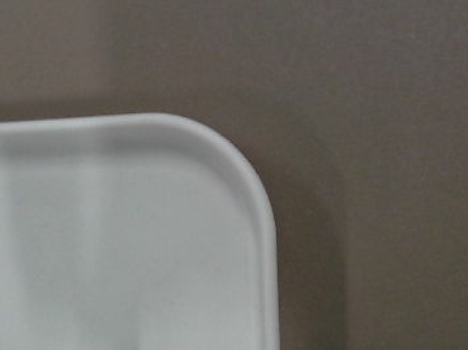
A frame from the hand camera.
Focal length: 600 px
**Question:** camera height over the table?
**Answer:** approximately 16.7 centimetres

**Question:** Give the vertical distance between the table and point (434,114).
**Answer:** approximately 0.0 centimetres

